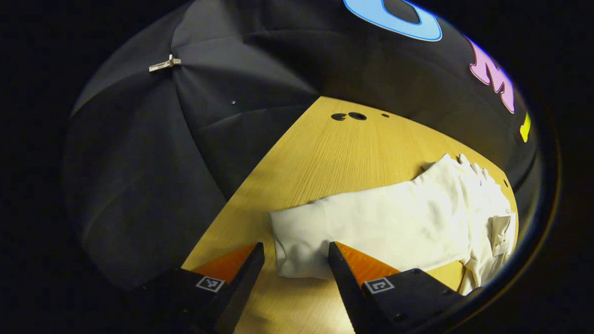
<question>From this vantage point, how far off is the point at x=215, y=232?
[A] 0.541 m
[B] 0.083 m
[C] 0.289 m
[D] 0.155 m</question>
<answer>[D] 0.155 m</answer>
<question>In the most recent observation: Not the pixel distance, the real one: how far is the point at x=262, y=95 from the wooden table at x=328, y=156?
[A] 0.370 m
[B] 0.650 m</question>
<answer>[A] 0.370 m</answer>
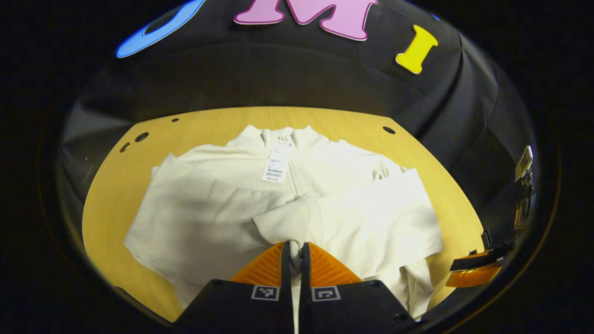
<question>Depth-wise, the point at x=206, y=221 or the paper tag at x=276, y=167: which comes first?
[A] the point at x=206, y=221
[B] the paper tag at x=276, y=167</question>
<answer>[A] the point at x=206, y=221</answer>
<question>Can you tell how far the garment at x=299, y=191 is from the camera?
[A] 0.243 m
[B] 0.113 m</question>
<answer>[A] 0.243 m</answer>
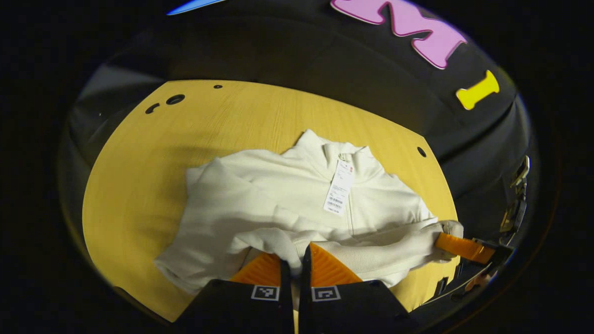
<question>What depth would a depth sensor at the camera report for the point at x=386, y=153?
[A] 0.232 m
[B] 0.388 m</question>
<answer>[B] 0.388 m</answer>
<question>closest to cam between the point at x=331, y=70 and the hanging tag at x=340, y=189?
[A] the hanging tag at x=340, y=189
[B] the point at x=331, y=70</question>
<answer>[A] the hanging tag at x=340, y=189</answer>
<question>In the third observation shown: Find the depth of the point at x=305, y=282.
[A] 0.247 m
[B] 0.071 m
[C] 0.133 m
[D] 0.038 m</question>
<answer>[B] 0.071 m</answer>
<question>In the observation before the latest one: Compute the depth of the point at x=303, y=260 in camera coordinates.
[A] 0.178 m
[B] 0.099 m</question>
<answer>[B] 0.099 m</answer>
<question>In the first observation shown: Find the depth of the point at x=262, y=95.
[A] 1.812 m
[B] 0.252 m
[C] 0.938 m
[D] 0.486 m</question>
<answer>[D] 0.486 m</answer>
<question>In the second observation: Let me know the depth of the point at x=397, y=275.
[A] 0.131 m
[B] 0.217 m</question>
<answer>[A] 0.131 m</answer>
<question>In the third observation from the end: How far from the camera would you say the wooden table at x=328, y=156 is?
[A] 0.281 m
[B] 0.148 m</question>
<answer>[A] 0.281 m</answer>
